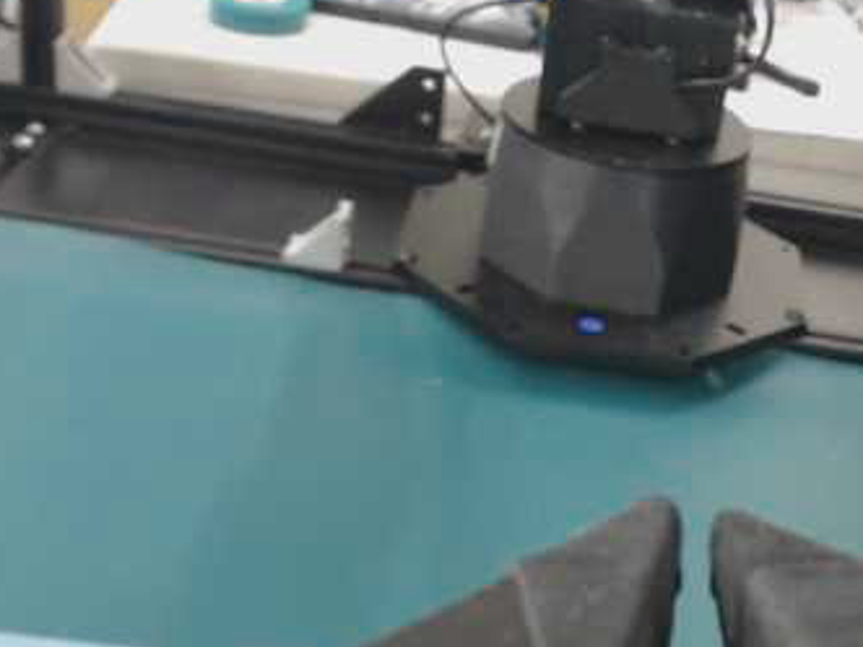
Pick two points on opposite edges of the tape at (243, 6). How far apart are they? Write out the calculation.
True size ≈ 7.0 cm
Edge pixels: (211, 10), (310, 10)
Size in pixels = 310 - 211 = 99 px
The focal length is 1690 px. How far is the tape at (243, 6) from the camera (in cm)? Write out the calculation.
Distance from the camera = focal length · true size / size in pixels = 1690 · 7.0 / 99 = 119.5 cm
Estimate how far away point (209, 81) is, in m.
1.166
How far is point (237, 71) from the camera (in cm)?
116.3
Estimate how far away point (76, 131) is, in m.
0.922
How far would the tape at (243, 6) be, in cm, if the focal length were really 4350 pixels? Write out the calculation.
Distance from the camera = focal length · true size / size in pixels = 4350 · 7.0 / 99 = 307.6 cm
